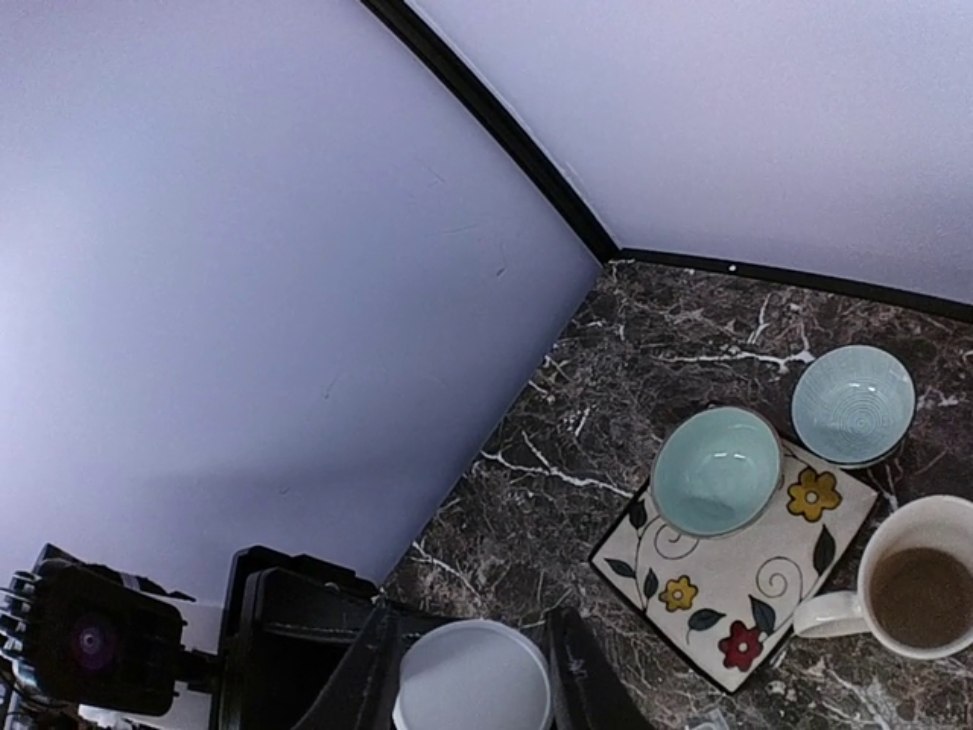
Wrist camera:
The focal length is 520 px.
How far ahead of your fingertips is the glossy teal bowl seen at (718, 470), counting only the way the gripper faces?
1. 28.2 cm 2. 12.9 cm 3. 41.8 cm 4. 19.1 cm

1

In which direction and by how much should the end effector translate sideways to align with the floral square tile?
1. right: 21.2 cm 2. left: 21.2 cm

1

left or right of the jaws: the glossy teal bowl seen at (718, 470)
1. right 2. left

1

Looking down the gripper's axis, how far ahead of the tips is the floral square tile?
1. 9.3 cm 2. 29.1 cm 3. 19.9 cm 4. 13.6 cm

3

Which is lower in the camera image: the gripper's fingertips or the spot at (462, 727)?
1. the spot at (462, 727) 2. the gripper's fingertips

1

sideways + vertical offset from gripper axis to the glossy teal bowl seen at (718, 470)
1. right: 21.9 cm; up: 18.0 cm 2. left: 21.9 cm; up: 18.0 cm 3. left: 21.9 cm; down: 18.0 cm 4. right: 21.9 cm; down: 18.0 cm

4

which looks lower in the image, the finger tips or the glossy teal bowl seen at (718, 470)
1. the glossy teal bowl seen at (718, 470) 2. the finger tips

2

